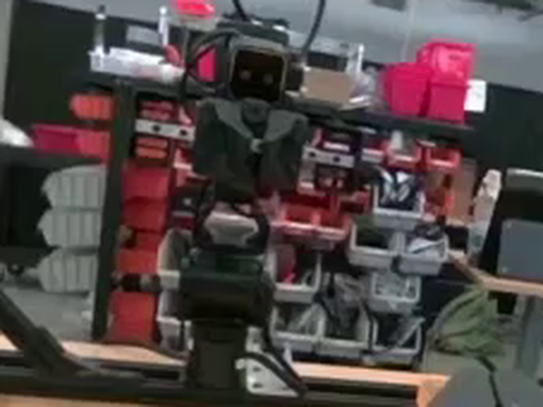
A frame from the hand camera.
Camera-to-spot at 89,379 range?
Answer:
~0.74 m
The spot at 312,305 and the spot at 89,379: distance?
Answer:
~1.68 m
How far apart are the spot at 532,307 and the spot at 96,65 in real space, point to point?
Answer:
~1.77 m
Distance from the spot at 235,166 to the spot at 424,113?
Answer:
~1.89 m
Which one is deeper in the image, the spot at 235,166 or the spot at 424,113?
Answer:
The spot at 424,113
